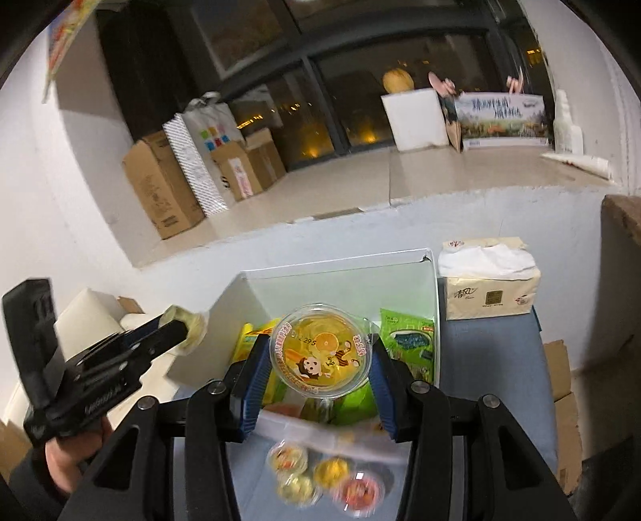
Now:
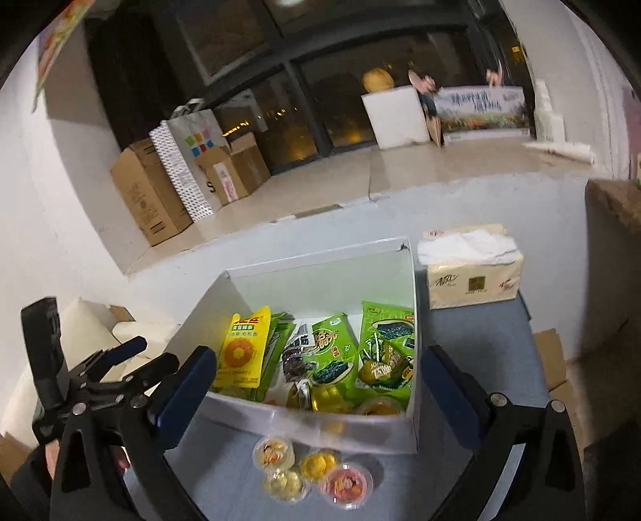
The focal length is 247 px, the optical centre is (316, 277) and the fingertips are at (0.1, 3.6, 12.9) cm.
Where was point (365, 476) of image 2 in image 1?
[378, 485]
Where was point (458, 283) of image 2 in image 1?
[476, 296]
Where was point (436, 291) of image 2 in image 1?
[454, 302]
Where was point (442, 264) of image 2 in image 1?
[462, 277]
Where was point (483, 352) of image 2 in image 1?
[495, 364]
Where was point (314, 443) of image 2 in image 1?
[328, 450]
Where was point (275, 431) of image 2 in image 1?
[289, 437]
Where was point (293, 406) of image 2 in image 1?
[308, 412]
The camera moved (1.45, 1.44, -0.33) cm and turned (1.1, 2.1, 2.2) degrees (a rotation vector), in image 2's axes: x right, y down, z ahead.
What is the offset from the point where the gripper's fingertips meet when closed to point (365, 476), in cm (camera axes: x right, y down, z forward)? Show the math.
Match in image 1: (378, 485)
Lens distortion: too large to triangulate
Depth by eye ≈ 16.3 cm
Right of the camera ≈ 4.4 cm
Down from the camera ≈ 17.6 cm
From the fingertips = (right, down, depth) - fingertips = (4.4, 17.6, 16.3) - (0.1, 3.6, 12.9) = (4.3, 14.0, 3.4) cm
Between the fingers? no
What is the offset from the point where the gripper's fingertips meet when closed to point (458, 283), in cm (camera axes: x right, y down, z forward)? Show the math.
Match in image 1: (476, 296)
Lens distortion: too large to triangulate
Depth by eye ≈ 27.3 cm
Right of the camera ≈ 17.9 cm
Down from the camera ≈ 0.8 cm
From the fingertips = (right, down, depth) - fingertips = (17.9, 0.8, 27.3) - (0.1, 3.6, 12.9) = (17.8, -2.8, 14.4) cm
Between the fingers? no
